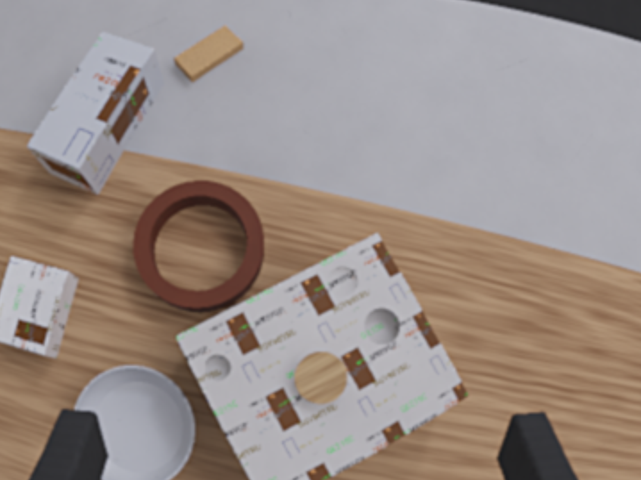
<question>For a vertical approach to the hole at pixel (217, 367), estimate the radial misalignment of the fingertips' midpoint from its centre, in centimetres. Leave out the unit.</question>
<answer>5.1</answer>
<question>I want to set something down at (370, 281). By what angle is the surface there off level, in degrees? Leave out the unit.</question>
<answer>0</answer>
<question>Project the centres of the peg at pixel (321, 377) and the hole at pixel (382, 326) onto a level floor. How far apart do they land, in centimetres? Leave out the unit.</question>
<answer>5.4</answer>
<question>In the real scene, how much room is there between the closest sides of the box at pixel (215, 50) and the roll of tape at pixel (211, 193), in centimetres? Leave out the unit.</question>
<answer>10.7</answer>
